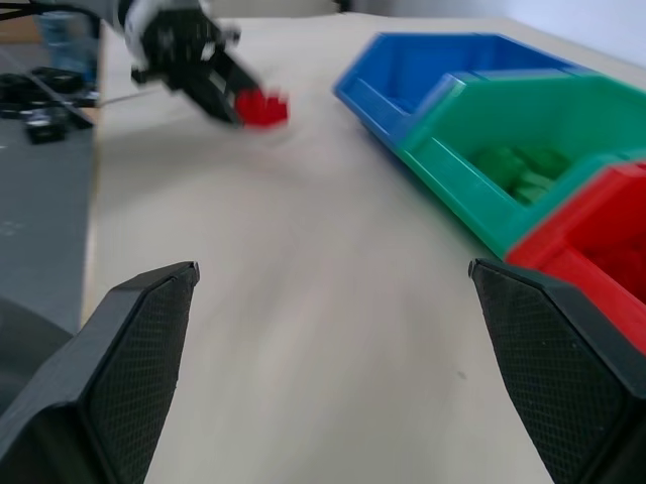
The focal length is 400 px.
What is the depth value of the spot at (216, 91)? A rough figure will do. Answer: 32cm from the camera.
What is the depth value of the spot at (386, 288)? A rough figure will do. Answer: 23cm from the camera.
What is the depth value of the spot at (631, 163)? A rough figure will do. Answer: 20cm from the camera.
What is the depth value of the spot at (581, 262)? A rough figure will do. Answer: 19cm from the camera.
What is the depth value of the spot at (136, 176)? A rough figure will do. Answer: 30cm from the camera.
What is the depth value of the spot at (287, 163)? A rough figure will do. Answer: 33cm from the camera.
